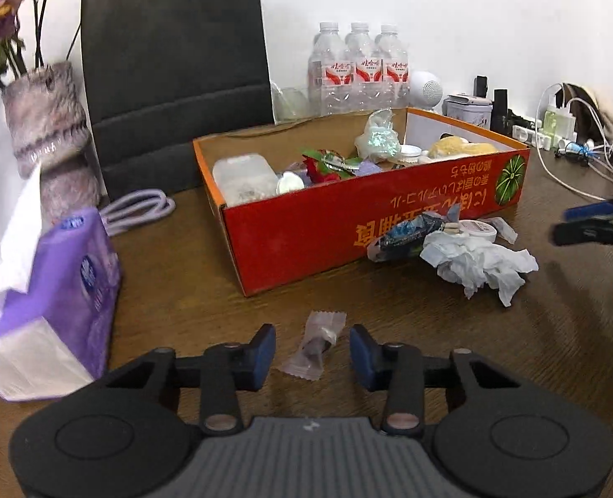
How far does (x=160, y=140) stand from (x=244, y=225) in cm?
27.5

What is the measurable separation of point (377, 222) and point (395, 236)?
2.6 centimetres

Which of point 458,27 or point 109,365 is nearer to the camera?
point 109,365

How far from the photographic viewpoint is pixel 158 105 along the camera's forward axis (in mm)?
345

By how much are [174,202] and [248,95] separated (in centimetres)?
17.4

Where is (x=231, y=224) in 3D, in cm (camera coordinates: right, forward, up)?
(-4.5, 18.1, 1.4)

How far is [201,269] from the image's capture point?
247mm

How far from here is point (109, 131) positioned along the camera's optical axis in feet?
1.074

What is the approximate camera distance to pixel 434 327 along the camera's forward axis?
0.585 feet

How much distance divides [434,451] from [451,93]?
78.1 centimetres

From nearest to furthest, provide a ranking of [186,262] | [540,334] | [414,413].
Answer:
[414,413], [540,334], [186,262]

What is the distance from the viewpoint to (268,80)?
38.3cm

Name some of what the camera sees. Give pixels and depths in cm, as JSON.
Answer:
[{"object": "small wrapped candy", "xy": [315, 344], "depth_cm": 17.1}, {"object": "orange box", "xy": [315, 234], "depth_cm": 20.9}]

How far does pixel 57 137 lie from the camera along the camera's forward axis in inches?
11.82

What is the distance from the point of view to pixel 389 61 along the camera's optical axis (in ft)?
1.601

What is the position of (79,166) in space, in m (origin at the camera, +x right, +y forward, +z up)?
(-0.329, 0.352, 0.120)

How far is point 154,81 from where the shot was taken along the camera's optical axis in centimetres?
32.7

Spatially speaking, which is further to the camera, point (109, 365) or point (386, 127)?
point (386, 127)
